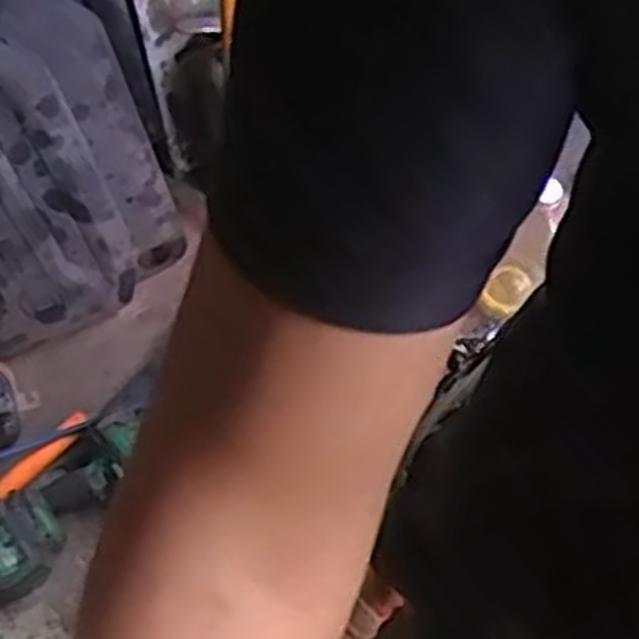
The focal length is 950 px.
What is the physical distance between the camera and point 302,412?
9.41 inches

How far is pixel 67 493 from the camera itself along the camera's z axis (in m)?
1.382

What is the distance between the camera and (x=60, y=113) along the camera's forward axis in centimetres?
123.2

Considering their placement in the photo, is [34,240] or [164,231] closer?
[34,240]

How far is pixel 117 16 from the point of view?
1.241m

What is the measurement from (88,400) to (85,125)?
1.423 feet

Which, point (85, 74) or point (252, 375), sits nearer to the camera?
point (252, 375)

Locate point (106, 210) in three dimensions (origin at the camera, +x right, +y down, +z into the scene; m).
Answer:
(-0.314, -0.160, 1.387)

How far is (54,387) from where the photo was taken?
4.786 feet

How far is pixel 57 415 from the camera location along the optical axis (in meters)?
1.451

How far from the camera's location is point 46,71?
1.173 meters

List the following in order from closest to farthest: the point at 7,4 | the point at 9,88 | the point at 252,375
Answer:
the point at 252,375
the point at 7,4
the point at 9,88

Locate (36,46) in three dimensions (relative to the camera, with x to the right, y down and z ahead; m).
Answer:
(-0.337, -0.325, 1.123)

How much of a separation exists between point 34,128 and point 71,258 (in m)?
0.233

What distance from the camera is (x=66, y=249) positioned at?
1375 mm

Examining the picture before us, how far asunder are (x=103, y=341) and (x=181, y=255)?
217mm

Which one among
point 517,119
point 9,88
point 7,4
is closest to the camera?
point 517,119

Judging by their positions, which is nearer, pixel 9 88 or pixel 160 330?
pixel 9 88

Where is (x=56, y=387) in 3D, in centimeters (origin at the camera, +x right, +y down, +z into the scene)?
(-41.2, 10.7, 146.2)

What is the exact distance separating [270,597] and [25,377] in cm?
126.2

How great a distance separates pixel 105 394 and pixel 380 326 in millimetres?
1315

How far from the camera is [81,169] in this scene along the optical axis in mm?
1294

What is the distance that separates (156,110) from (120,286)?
0.941 feet
